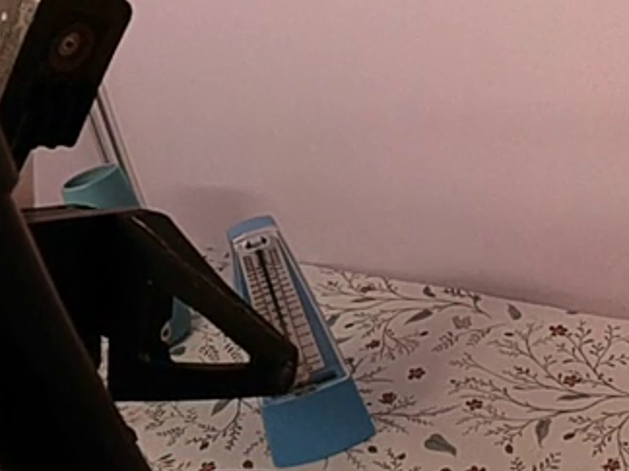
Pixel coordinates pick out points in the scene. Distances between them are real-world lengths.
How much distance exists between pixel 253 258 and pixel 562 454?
28.8cm

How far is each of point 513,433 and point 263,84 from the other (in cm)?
47.3

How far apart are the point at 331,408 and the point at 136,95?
0.570 m

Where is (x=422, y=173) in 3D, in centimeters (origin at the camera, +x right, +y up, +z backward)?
(11.3, 6.5, -68.6)

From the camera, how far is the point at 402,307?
0.716m

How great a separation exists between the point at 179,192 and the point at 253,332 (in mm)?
785

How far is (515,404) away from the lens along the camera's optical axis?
53.8 cm

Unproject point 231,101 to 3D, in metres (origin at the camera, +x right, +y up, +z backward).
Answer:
(-0.102, 0.165, -0.801)

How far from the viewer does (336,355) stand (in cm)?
53.7

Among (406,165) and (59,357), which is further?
(406,165)

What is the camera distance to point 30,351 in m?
0.070

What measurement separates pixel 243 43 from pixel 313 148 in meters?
0.147

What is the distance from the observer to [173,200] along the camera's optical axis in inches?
38.24

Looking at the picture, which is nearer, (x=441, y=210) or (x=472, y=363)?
(x=472, y=363)

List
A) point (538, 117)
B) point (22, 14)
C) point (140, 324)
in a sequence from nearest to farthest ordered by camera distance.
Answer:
point (22, 14), point (140, 324), point (538, 117)

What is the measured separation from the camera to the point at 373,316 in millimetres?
715

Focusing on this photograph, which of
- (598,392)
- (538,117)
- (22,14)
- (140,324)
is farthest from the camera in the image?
(538,117)

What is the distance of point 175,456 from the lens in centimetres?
58.4

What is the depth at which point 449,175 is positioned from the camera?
2.185 ft

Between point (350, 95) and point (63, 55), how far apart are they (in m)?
0.544

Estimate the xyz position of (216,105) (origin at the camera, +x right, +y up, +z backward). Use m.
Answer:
(-0.123, 0.164, -0.818)

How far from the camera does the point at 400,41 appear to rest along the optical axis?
2.045 feet

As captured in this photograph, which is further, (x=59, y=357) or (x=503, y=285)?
(x=503, y=285)
